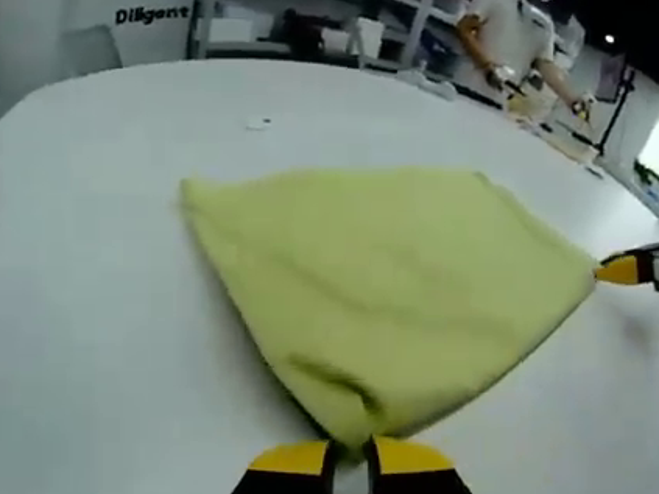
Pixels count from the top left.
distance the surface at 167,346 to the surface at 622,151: 3.744 m
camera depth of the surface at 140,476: 0.089 m
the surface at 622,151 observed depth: 2.208 m
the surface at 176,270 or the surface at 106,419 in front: The surface at 106,419
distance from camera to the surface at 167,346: 0.138 m
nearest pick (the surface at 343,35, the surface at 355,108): The surface at 355,108
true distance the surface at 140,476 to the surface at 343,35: 2.473 m
